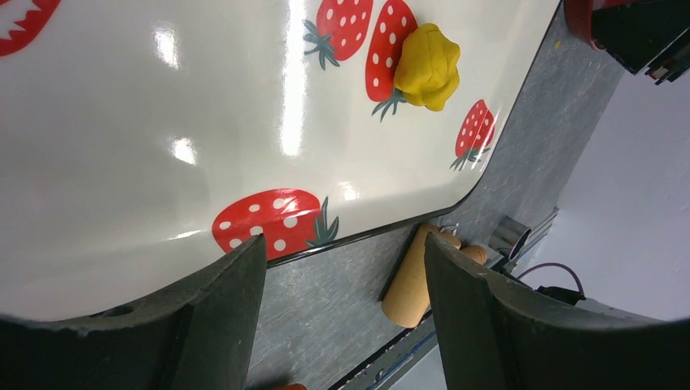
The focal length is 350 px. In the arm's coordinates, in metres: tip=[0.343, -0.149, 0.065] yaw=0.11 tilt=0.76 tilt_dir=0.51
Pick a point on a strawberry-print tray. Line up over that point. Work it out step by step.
Strawberry-print tray: pixel (211, 123)
Going straight down, the gripper lands at: (275, 185)
Offset right in the image ≈ -0.025 m
Offset up in the image ≈ 0.043 m
Image right, in the arm's axes = (cos(yaw), sin(yaw)) = (cos(0.11), sin(0.11)) = (0.994, 0.110)
Image up, in the arm's axes = (-sin(yaw), cos(yaw)) = (-0.110, 0.994)
Move = offset right * image right + offset up * image up = -0.025 * (0.994, 0.110) + 0.043 * (-0.110, 0.994) = (-0.030, 0.040) m
New position = tip + move = (0.343, -0.149) + (-0.030, 0.040) = (0.313, -0.109) m
Distance to move = sqrt((-0.030)^2 + 0.040^2) = 0.050 m
Already lined up (within 0.02 m)? 0.050 >= 0.02, so no
